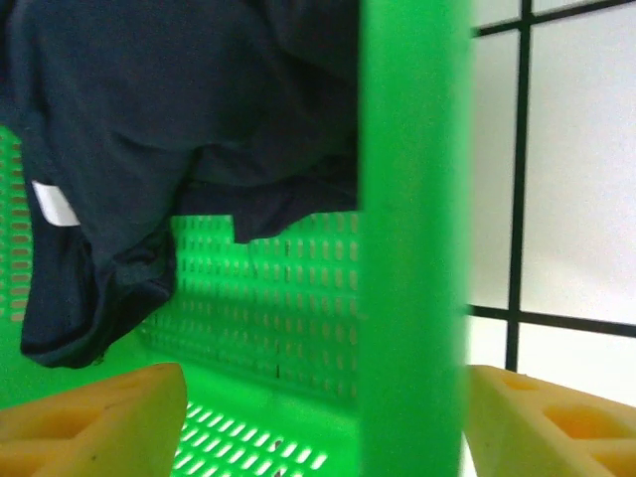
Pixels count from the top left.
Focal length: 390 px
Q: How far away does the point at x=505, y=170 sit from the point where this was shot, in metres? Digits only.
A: 0.135
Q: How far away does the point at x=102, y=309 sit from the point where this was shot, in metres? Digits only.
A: 0.217
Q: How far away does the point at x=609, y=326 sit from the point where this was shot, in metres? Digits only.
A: 0.119
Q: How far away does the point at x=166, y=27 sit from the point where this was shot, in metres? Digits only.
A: 0.113
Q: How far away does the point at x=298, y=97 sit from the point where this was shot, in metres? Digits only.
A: 0.119
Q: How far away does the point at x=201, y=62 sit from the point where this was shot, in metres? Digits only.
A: 0.112
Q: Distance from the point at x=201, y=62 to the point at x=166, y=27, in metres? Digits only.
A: 0.015
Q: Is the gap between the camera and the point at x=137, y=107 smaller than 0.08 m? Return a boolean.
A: false
